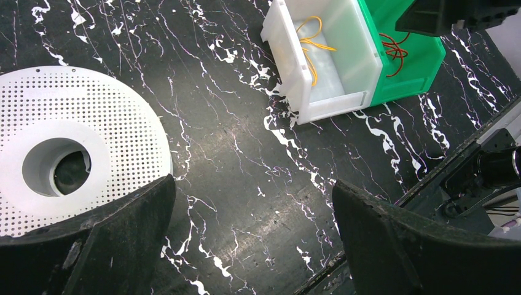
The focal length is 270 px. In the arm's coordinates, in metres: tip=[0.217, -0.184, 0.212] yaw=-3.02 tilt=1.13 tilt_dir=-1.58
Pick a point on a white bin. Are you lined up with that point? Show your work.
White bin: pixel (348, 67)
Spot straight below the gripper: (210, 198)
Gap right in the image ≈ 0.194 m
Gap up in the image ≈ 0.197 m
Image right, in the arm's axes = (cos(yaw), sin(yaw)) = (cos(-3.02), sin(-3.02)) = (-0.993, -0.121)
Image up, in the arm's axes = (-sin(yaw), cos(yaw)) = (0.121, -0.993)
Move = gap right × image right + gap up × image up = 0.194 × (-0.993, -0.121) + 0.197 × (0.121, -0.993) = (-0.169, -0.219) m
Goal = tip + move = (0.217, -0.184) + (-0.169, -0.219) = (0.048, -0.403) m
Length of the move = √((-0.169)² + (-0.219)²) = 0.277 m
Lined up (within 0.02 m)? 0.277 ≥ 0.02, so no
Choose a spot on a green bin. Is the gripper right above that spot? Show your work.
Green bin: pixel (400, 86)
Spot straight below the gripper: (210, 198)
Gap right in the image ≈ 0.269 m
Gap up in the image ≈ 0.167 m
Image right, in the arm's axes = (cos(yaw), sin(yaw)) = (cos(-3.02), sin(-3.02)) = (-0.993, -0.121)
Image up, in the arm's axes = (-sin(yaw), cos(yaw)) = (0.121, -0.993)
Move = gap right × image right + gap up × image up = 0.269 × (-0.993, -0.121) + 0.167 × (0.121, -0.993) = (-0.247, -0.198) m
Goal = tip + move = (0.217, -0.184) + (-0.247, -0.198) = (-0.030, -0.382) m
Length of the move = √((-0.247)² + (-0.198)²) = 0.317 m
Lined up (within 0.02 m)? 0.317 ≥ 0.02, so no
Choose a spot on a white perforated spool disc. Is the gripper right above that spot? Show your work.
White perforated spool disc: pixel (48, 92)
Spot straight below the gripper: (210, 198)
Gap right in the image ≈ -0.165 m
Gap up in the image ≈ 0.093 m
Image right, in the arm's axes = (cos(yaw), sin(yaw)) = (cos(-3.02), sin(-3.02)) = (-0.993, -0.121)
Image up, in the arm's axes = (-sin(yaw), cos(yaw)) = (0.121, -0.993)
Move = gap right × image right + gap up × image up = -0.165 × (-0.993, -0.121) + 0.093 × (0.121, -0.993) = (0.175, -0.072) m
Goal = tip + move = (0.217, -0.184) + (0.175, -0.072) = (0.392, -0.256) m
Length of the move = √(0.175² + (-0.072)²) = 0.189 m
Lined up (within 0.02 m)? 0.189 ≥ 0.02, so no
